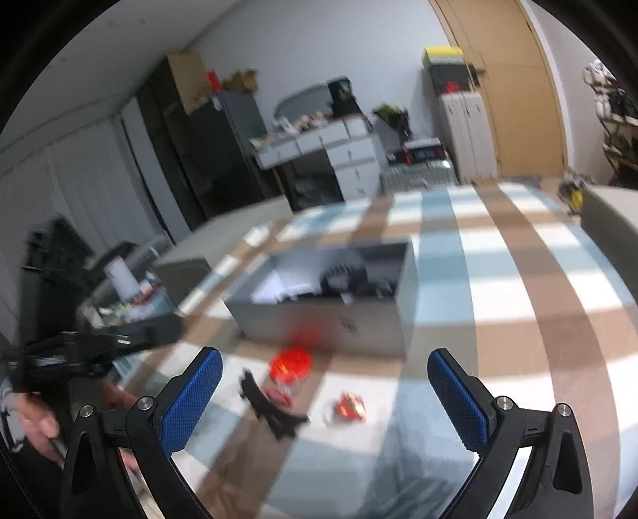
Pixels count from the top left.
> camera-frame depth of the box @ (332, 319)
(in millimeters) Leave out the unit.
193
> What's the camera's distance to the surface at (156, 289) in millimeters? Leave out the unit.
908
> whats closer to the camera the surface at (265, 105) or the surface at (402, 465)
surface at (402, 465)
